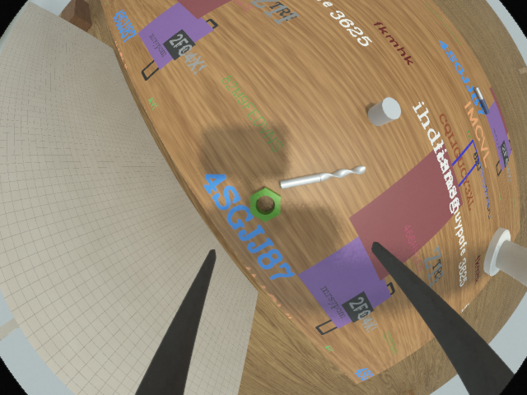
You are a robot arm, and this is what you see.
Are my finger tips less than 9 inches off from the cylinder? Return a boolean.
True

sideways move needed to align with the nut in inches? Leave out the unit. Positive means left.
0.5

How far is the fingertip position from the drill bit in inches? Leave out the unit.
3.6

